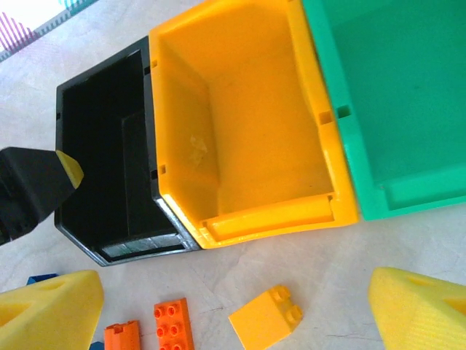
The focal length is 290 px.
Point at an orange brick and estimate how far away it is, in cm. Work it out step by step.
Location: (170, 313)
Opposite edges: (156, 329), (190, 323)
Size in the image = √((190 − 156)² + (329 − 323)²) = 35 px
True size ≈ 3.1 cm
Distance from the camera = focal length × true size ÷ size in the image = 290 × 3.1 ÷ 35 = 25.7 cm
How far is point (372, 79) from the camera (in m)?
0.228
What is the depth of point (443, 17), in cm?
21.3
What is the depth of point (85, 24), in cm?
42.3
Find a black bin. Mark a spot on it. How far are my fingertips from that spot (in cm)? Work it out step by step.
Where the fingertips would meet: pixel (234, 284), depth ≈ 9.3 cm
Black bin: pixel (113, 218), depth ≈ 28.6 cm
Forward = object depth − fingertip depth = 28.6 − 9.3 = 19.3 cm
Right of the fingertips ≈ -11.8 cm
Down from the fingertips ≈ 0.7 cm
Straight-line distance = √(forward² + right² + down²) = √(19.3² + (-11.8)² + 0.7²) = 22.6 cm
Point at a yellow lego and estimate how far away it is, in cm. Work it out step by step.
Location: (267, 319)
Opposite edges: (239, 337), (292, 303)
Size in the image = √((292 − 239)² + (337 − 303)²) = 63 px
True size ≈ 4.7 cm
Distance from the camera = focal length × true size ÷ size in the image = 290 × 4.7 ÷ 63 = 21.6 cm
